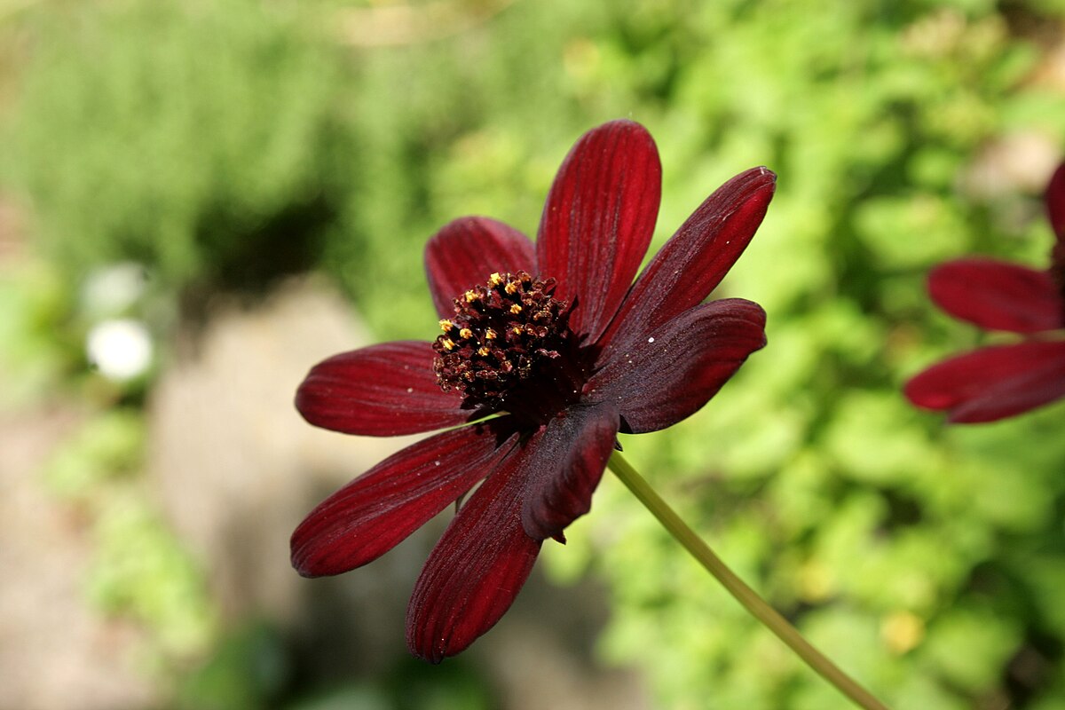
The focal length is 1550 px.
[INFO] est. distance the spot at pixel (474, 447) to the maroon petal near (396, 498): 0.3 in.
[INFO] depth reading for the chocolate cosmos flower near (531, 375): 4.3 in.
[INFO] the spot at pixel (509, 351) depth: 4.3 in.
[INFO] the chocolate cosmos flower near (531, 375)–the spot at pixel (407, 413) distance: 0.4 in.
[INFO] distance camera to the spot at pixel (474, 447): 4.3 in.
